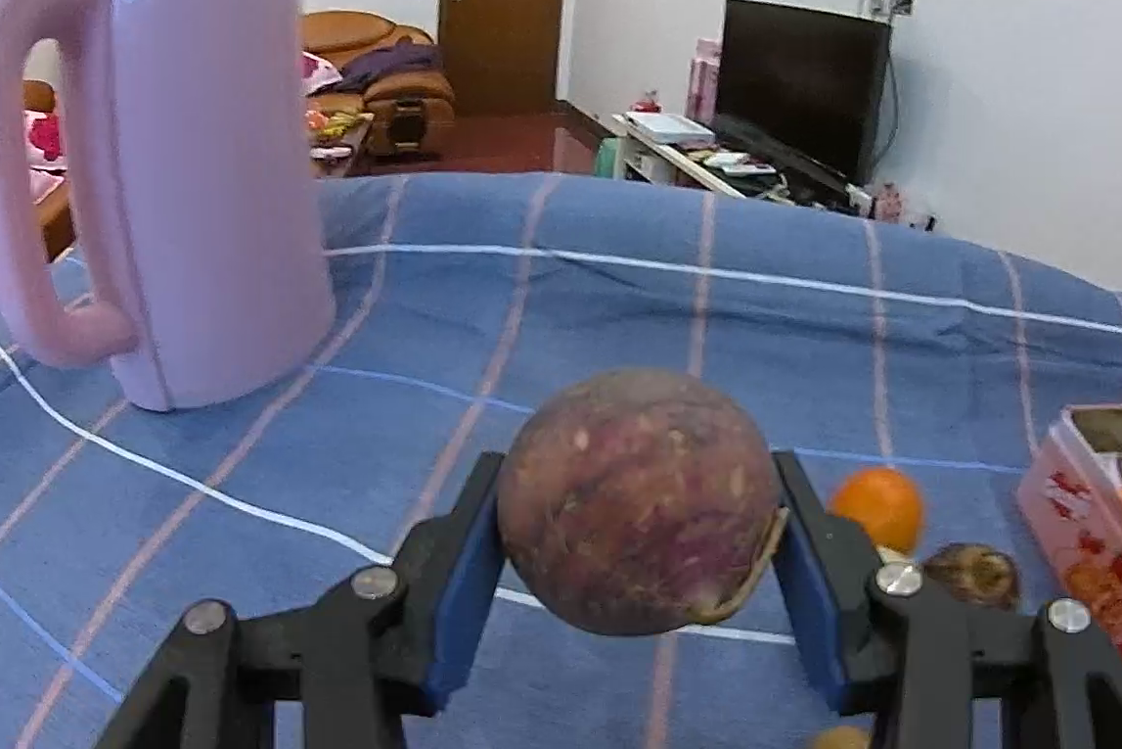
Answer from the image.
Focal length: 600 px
- Would you mind estimating how wide the round purple-brown fruit seen at (637, 502) is?
- 46 millimeters.
- Between the brown nut-like fruit seen at (974, 576) and the blue checked cloth seen at (459, 331), what's the distance?
- 251 millimeters.
- Calculate the distance from the pink kettle seen at (195, 155) to the round purple-brown fruit seen at (637, 502).
- 220 millimeters.
